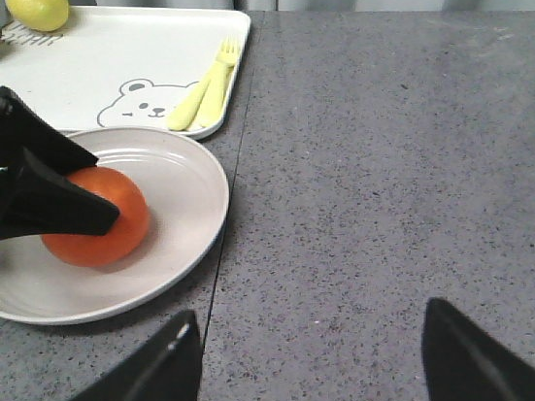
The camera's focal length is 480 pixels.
Where does the orange seen at (x=79, y=250) sit laterally compared with the fingertips? I need it in millimeters. Roughly is fine.
=> From here, 152 millimeters to the left.
Along the approach axis only, how far from the fingertips to the orange seen at (x=79, y=250)? I need it in millimeters. Roughly is fine.
=> Around 184 millimeters to go.
How far is the plate seen at (x=180, y=177) from the end effector fingertips? I need it in millimeters. Roughly is fine.
=> My estimate: 319 millimeters.
